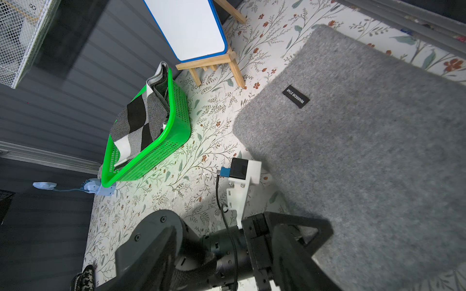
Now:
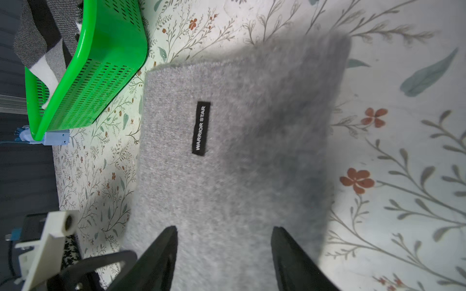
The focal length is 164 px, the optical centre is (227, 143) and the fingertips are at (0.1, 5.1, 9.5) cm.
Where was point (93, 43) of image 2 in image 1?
[168, 132]
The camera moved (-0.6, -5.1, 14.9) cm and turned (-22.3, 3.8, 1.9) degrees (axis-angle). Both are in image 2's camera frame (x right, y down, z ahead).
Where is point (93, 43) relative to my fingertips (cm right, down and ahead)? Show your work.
In image 1: (168, 132)
Lens distortion: small
With the camera's turn undone = (168, 132) rotated by (22.3, -3.8, -1.9) degrees = (146, 64)
Parallax in x = 146 - 93 = 53 px
Pixels from centre = 146 - 227 = -81 px
Depth = (focal length * move right - pixels from centre * move ahead) / parallax = (164 * (-0.6) - (-81) * 14.9) / 53 = (-98.4 - (-1206.9)) / 53 = 1108.5 / 53 = 20.9 cm
Right of the camera ≈ -17.1 cm
Down from the camera ≈ -12.0 cm
Offset = (right, down, depth) - fingertips = (-17.1, -12.0, 20.9) - (0.1, 5.1, 9.5) = (-17.2, -17.1, 11.4) cm
If I closed now, would that point be between the fingertips? no
